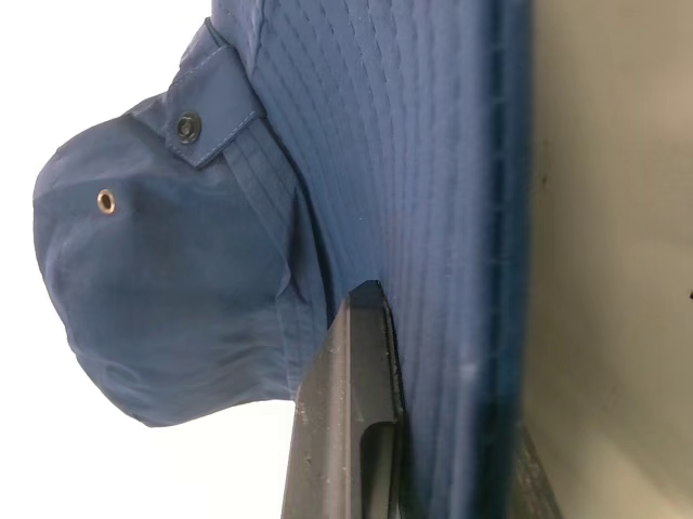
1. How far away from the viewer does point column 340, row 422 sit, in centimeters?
6.1cm.
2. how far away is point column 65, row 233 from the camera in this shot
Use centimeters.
15.3cm.
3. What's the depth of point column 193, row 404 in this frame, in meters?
0.185m.
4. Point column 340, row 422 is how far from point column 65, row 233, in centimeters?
14.0cm.
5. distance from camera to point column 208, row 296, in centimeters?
14.7cm.
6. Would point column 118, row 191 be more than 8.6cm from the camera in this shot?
Yes.
